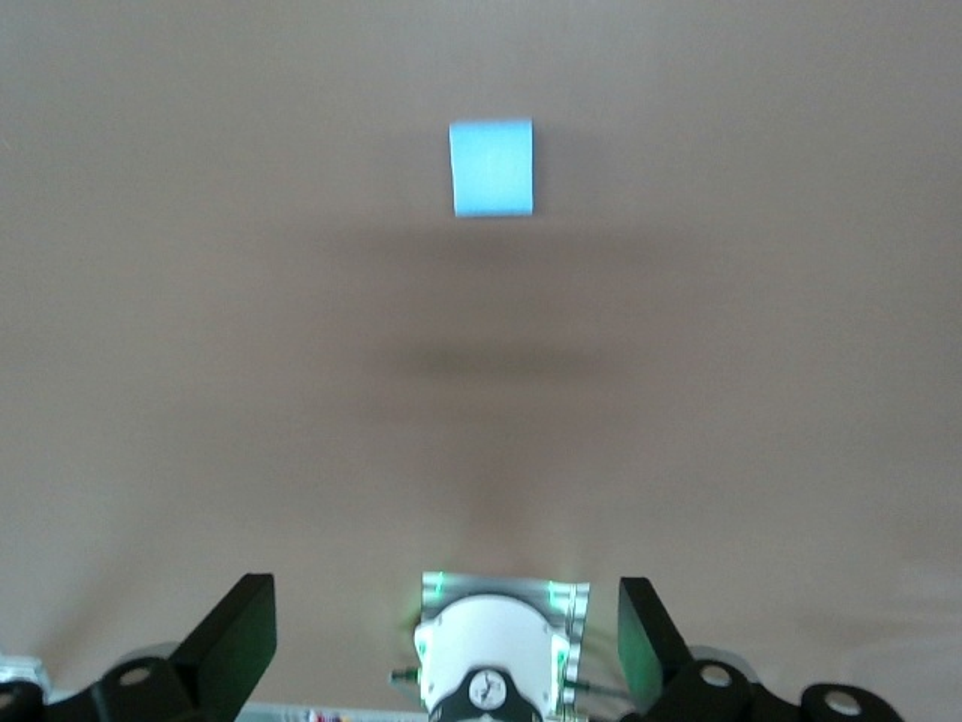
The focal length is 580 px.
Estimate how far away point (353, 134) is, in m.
0.461
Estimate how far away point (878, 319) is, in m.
0.504
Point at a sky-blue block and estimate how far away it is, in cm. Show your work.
Location: (492, 151)
Edge pixels: (491, 121), (491, 215)
Apparent span = 215 - 121 = 94 px
Real span: about 7.2 cm
Depth = focal length * real span / apparent span = 580 * 7.2 / 94 = 44.4 cm
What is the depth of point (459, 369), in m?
0.545
